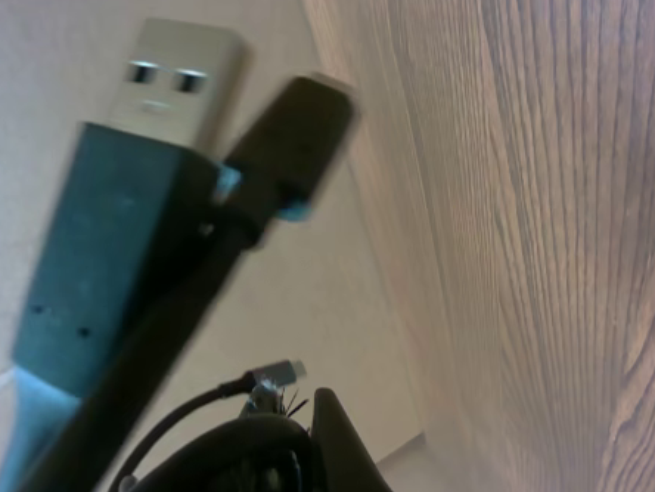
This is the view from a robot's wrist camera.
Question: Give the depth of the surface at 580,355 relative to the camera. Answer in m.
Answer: 0.380

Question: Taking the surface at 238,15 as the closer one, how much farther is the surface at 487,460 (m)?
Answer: 0.271

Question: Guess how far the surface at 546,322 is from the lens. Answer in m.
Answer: 0.398

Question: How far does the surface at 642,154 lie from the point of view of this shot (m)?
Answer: 0.242

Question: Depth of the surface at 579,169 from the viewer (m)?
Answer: 0.283

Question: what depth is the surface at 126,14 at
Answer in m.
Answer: 0.415

